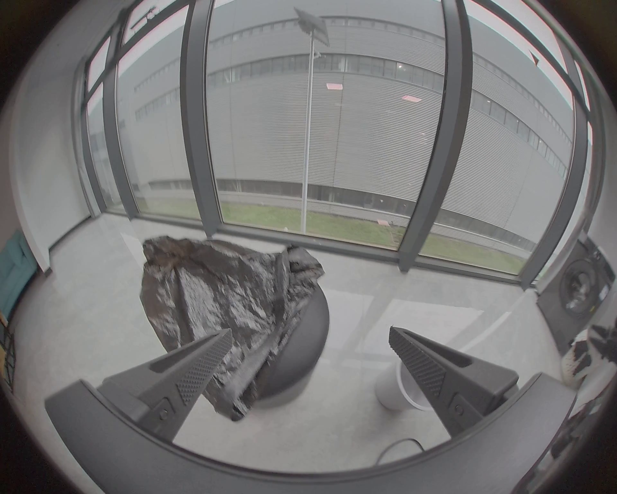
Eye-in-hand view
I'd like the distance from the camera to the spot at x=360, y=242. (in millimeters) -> That's 1160 mm.
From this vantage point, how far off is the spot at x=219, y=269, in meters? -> 0.289 m or so.
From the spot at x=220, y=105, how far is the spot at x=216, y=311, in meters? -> Just about 1.190 m.
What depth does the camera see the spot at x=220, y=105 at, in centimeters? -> About 76.9 cm.
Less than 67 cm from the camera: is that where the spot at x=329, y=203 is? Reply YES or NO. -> NO
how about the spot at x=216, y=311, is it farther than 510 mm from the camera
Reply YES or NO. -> NO
